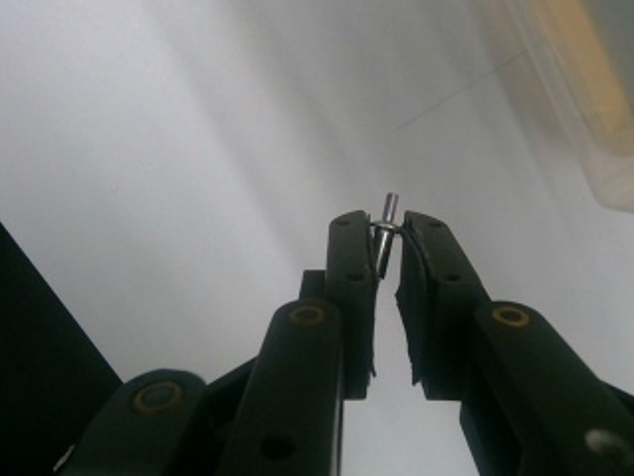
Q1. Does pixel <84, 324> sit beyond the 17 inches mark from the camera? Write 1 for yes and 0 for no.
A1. 0

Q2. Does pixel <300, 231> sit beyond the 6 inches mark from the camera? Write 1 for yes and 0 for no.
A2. 1

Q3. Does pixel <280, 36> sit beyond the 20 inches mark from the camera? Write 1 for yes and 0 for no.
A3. 0

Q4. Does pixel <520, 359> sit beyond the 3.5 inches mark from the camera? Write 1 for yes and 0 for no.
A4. 0

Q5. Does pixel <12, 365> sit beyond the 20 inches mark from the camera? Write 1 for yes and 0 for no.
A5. 0

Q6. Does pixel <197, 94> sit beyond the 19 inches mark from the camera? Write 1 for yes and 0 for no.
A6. 0

